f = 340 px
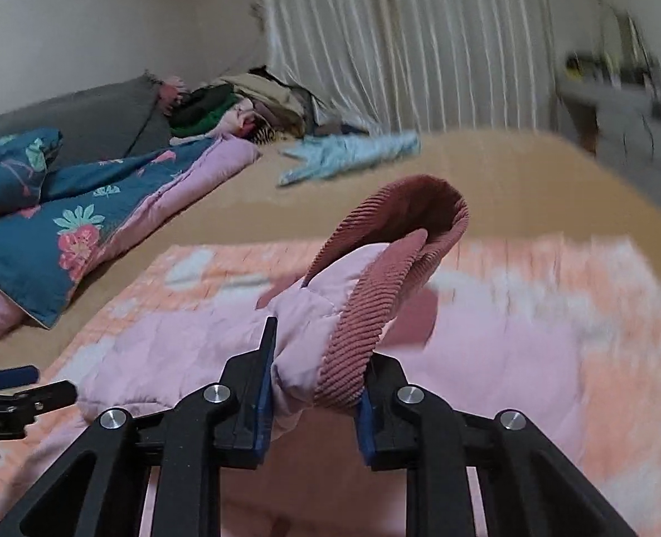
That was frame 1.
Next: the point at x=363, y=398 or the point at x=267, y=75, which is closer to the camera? point at x=363, y=398
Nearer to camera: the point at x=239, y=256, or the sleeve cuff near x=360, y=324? sleeve cuff near x=360, y=324
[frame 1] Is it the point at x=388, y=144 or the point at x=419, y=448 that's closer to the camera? point at x=419, y=448
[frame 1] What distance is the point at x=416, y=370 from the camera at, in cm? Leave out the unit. 30.8
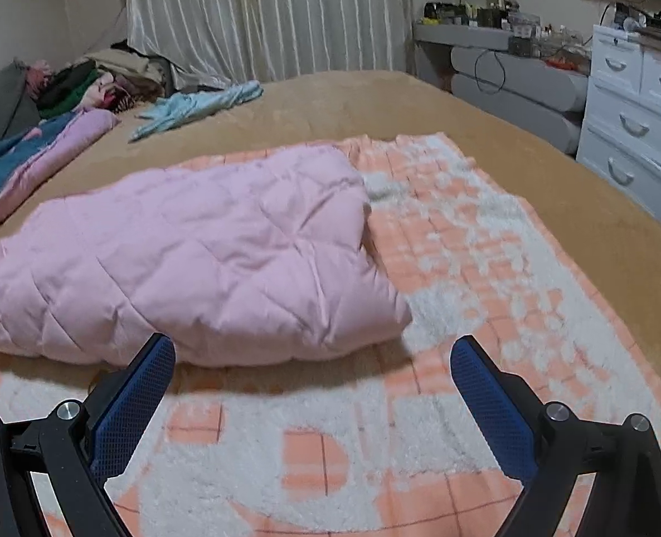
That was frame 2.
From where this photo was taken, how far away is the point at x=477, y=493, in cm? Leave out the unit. 17.3
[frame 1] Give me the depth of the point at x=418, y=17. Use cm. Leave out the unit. 195.0
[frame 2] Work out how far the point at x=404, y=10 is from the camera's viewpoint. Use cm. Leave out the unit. 212.7
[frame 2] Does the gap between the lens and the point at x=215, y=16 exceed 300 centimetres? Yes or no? No
